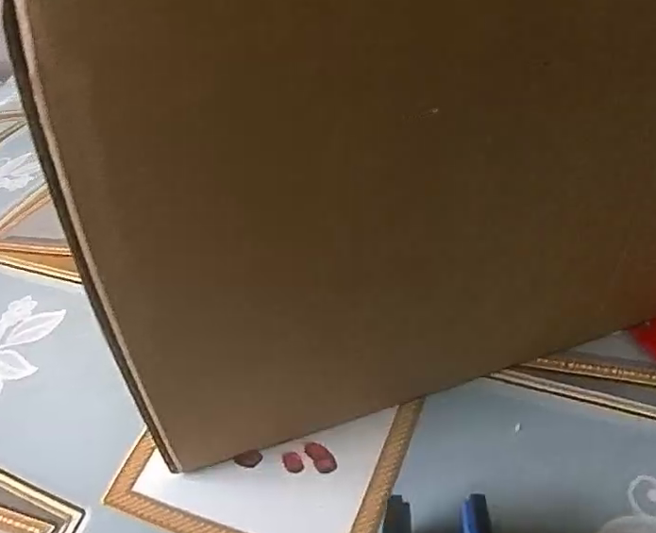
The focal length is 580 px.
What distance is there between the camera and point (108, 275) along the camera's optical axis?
0.095m

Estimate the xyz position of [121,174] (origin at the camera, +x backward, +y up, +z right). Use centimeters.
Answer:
(-8.5, 1.5, -3.2)

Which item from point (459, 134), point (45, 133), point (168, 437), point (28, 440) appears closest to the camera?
point (45, 133)

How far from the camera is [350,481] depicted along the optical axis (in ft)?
0.428

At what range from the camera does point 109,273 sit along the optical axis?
94mm

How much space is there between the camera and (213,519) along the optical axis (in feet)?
0.409

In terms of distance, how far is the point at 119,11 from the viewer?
69 millimetres

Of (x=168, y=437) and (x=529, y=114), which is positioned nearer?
(x=529, y=114)

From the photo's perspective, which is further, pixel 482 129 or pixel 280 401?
pixel 280 401

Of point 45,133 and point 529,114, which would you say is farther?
point 529,114

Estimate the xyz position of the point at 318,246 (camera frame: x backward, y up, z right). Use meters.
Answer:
(-0.106, 0.004, -0.002)

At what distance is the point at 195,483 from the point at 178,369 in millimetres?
37

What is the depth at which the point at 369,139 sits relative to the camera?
0.311 ft

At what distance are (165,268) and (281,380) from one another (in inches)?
1.62

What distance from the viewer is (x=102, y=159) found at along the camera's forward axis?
0.082 metres

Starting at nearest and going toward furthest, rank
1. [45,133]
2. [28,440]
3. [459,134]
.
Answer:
1. [45,133]
2. [459,134]
3. [28,440]

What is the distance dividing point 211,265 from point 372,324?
4.0 cm

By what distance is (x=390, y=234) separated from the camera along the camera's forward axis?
0.358 ft

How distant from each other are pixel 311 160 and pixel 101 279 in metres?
0.040

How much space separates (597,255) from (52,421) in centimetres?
15.5

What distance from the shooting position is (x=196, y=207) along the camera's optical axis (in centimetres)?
9.3

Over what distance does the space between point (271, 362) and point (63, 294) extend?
0.112 metres

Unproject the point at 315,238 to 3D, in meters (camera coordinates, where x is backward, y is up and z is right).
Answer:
(-0.104, 0.005, -0.002)
